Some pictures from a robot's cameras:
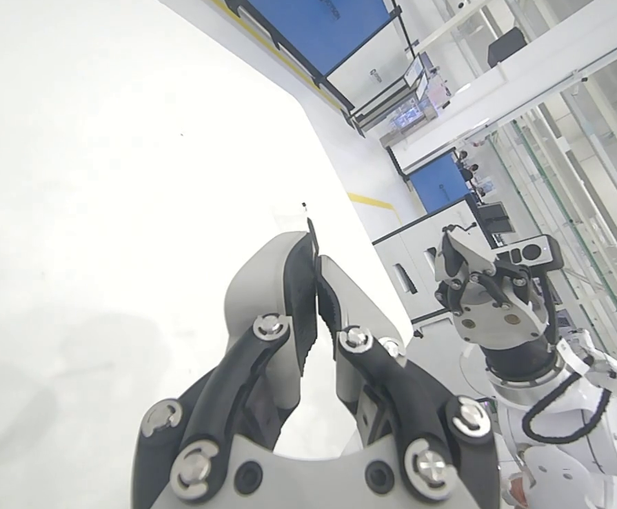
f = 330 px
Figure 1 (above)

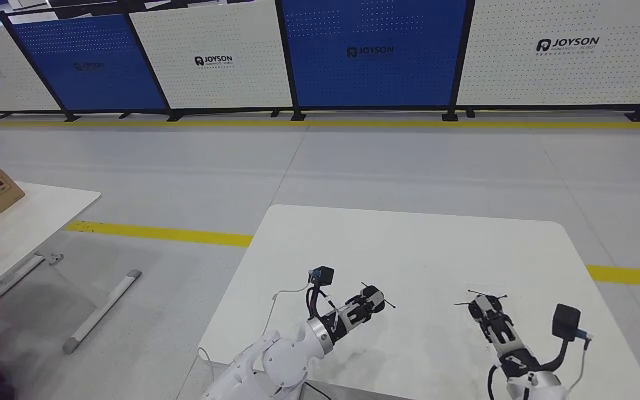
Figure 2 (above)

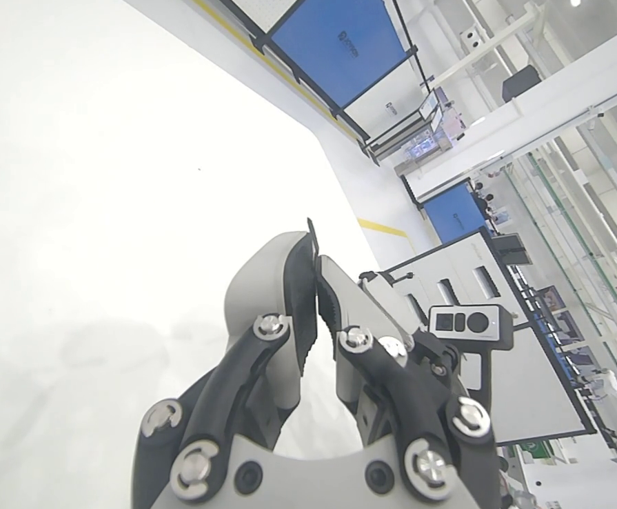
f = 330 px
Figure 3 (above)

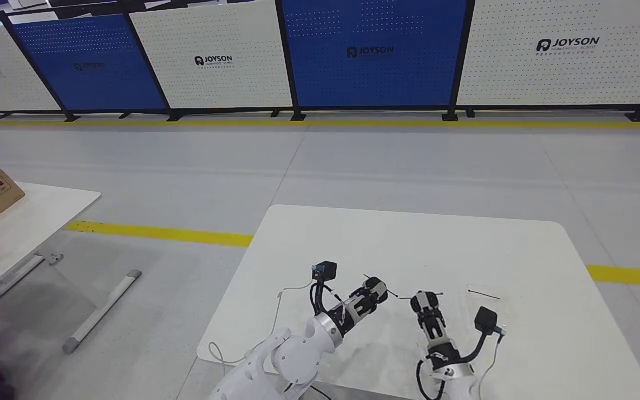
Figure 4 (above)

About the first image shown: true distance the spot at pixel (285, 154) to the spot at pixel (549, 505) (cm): 53.4
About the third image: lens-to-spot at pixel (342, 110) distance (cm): 323.0
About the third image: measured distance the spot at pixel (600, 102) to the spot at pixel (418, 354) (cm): 438.2
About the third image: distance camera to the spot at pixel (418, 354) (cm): 19.2
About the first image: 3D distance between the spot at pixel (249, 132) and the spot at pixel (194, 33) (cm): 15.8
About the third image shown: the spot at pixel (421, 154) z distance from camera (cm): 425.9
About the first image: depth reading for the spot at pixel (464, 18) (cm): 407.6
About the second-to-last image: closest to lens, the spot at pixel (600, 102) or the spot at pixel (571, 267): spot at pixel (600, 102)
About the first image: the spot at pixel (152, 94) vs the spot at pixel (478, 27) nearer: spot at pixel (152, 94)
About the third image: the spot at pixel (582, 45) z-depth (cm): 385.6
